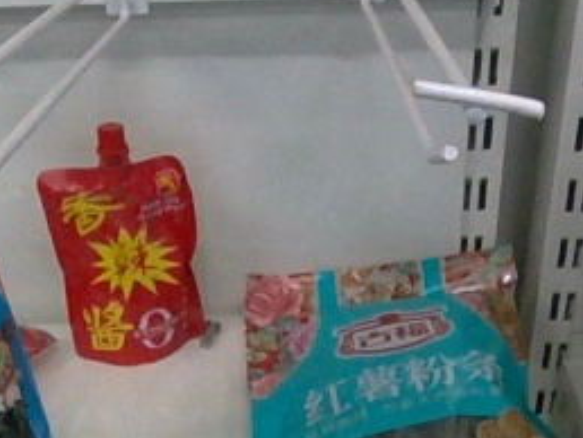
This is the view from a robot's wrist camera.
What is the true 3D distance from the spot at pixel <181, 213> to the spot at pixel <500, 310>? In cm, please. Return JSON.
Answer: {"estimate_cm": 23.1}
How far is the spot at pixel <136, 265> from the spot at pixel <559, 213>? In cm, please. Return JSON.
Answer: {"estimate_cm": 31.1}
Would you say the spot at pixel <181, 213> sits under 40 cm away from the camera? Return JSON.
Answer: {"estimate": false}
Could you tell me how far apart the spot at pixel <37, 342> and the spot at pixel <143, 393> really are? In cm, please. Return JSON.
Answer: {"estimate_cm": 8.5}
